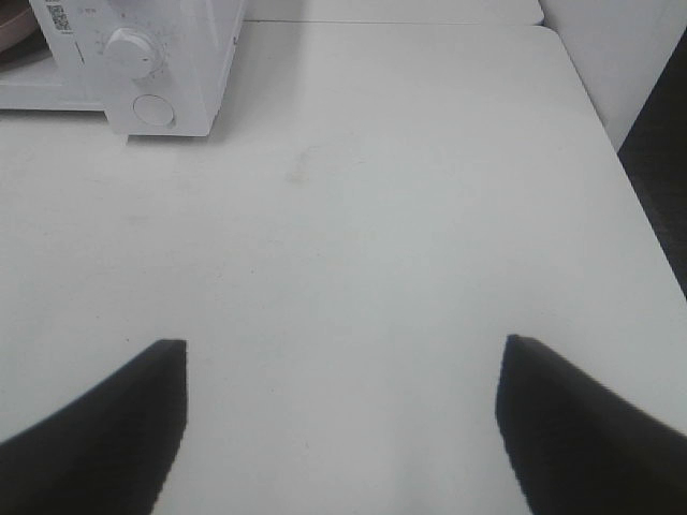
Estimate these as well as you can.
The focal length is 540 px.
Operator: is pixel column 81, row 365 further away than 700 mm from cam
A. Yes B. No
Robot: B. No
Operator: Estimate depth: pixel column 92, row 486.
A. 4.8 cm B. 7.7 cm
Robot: B. 7.7 cm
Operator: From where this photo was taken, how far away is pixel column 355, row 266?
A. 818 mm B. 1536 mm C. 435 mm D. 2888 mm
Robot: C. 435 mm
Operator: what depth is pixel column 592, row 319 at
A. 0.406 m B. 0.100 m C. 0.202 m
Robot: A. 0.406 m
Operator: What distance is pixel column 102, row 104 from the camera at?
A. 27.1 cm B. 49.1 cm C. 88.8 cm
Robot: B. 49.1 cm
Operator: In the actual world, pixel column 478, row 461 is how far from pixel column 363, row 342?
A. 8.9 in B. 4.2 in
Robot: B. 4.2 in
